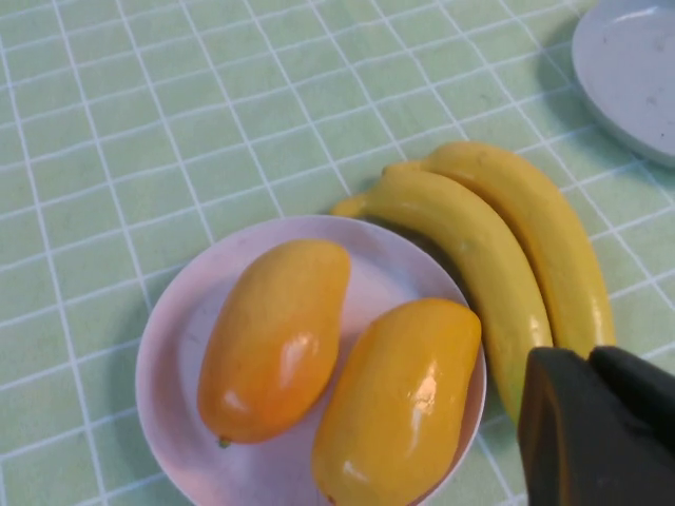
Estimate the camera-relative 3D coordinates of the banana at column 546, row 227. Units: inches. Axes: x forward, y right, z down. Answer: (13.7, 4.6, -0.7)
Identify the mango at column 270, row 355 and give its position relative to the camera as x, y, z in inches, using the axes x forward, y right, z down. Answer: (11.7, -1.2, 1.7)
